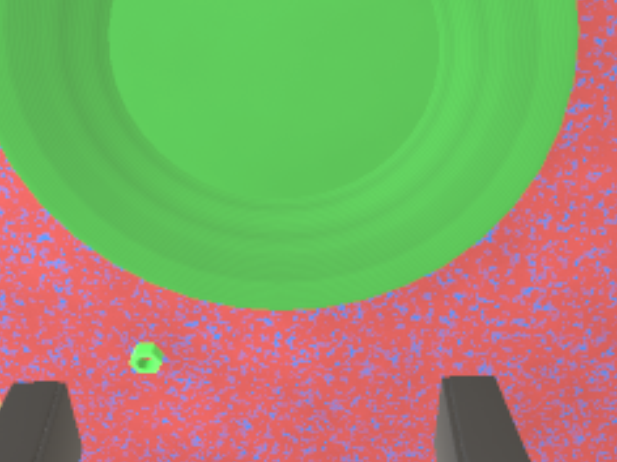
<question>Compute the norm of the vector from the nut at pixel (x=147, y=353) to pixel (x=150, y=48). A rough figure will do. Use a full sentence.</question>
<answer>In the real scene, the nut at pixel (x=147, y=353) and pixel (x=150, y=48) are separated by 147 millimeters, point to point.</answer>
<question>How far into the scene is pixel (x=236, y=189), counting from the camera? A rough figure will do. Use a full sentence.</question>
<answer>Pixel (x=236, y=189) sits 343 millimeters from the camera.</answer>
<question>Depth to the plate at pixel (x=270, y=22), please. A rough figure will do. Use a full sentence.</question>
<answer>Seen from the camera, the plate at pixel (x=270, y=22) lies at a depth of 303 millimeters.</answer>
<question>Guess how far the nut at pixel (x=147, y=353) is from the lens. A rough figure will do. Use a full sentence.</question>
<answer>The z-distance from the camera to the nut at pixel (x=147, y=353) is 391 millimeters.</answer>
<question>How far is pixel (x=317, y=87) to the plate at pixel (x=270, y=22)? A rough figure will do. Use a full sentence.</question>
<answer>From pixel (x=317, y=87) to the plate at pixel (x=270, y=22) it is 30 millimeters.</answer>
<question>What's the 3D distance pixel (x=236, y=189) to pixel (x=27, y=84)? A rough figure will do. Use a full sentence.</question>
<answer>Measured point to point, pixel (x=236, y=189) and pixel (x=27, y=84) are 87 millimeters apart.</answer>
